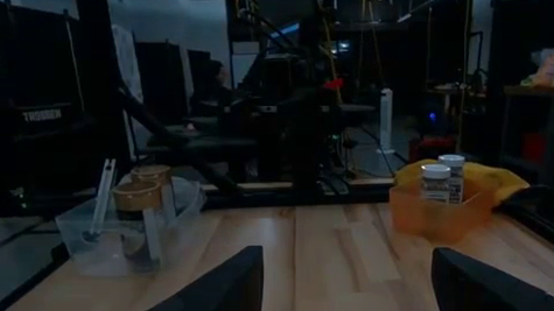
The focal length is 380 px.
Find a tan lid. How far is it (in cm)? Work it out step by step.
Pixel: (137, 195)
Edges: (116, 199), (159, 193)
Span in pixels = √((159 - 116)² + (199 - 193)²) = 43 px
True span ≈ 5.3 cm
Depth = focal length × true span / span in pixels = 380 × 5.3 / 43 = 46.8 cm
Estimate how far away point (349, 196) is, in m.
0.78
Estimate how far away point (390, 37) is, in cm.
500.8
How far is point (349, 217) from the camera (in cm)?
69.8
